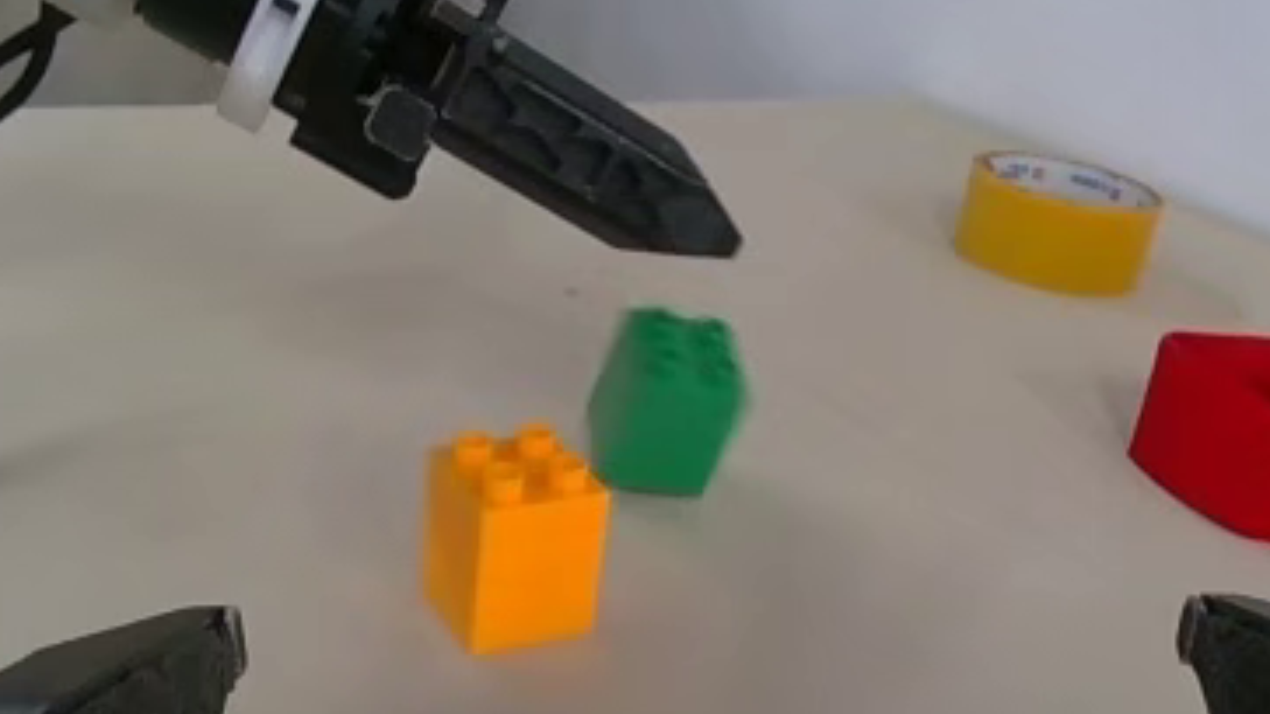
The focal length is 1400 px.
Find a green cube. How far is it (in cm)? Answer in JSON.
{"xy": [673, 397], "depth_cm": 33.6}
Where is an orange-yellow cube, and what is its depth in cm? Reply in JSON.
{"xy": [519, 537], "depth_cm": 30.0}
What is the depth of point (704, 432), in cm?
34.7
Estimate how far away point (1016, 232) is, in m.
0.606
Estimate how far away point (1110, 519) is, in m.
0.415
